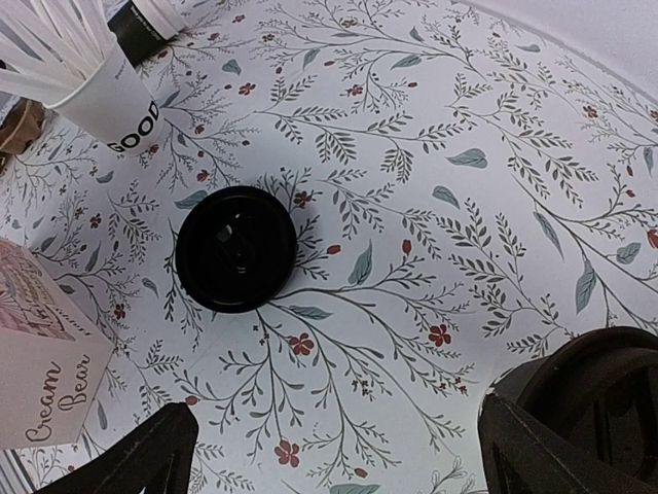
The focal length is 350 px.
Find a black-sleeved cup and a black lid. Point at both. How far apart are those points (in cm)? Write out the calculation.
Black-sleeved cup: at (145, 25), depth ≈ 33.2 cm
Black lid: at (236, 246), depth ≈ 24.8 cm
Offset across the image ≈ 31.6 cm
Depth offset = 33.2 − 24.8 = 8.4 cm
Total distance = √(offset across the image² + depth offset²) = √(31.6² + 8.4²) = 32.7 cm
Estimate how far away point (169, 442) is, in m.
0.08
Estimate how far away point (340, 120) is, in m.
0.28
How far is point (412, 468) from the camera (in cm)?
18.6
